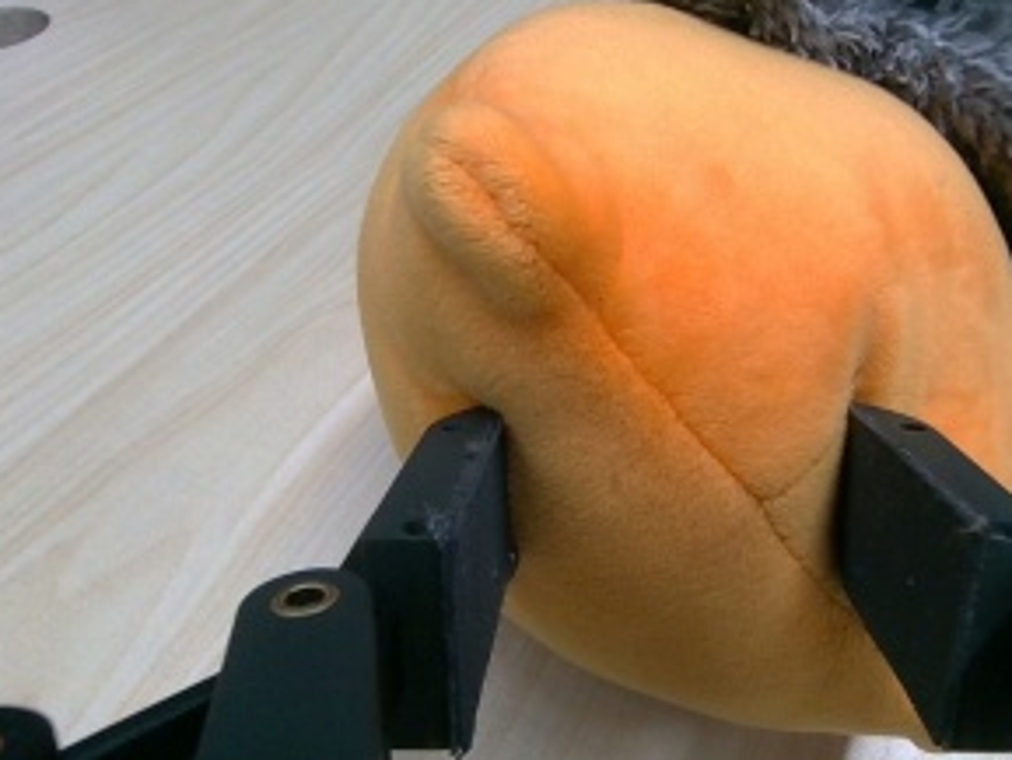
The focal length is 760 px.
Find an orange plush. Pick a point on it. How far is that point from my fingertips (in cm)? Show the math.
Where the fingertips would meet: pixel (670, 464), depth: about 11.4 cm
Orange plush: pixel (684, 257), depth: about 8.9 cm
Forward = object depth - fingertip depth = 8.9 - 11.4 = -2.5 cm
Right of the fingertips: about 0.0 cm
Down from the fingertips: about -2.6 cm
Straight-line distance = sqrt(forward^2 + right^2 + down^2) = sqrt((-2.5)^2 + 0.0^2 + (-2.6)^2) = 3.6 cm
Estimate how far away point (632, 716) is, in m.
0.149
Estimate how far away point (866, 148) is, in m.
0.102
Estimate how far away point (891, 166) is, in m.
0.103
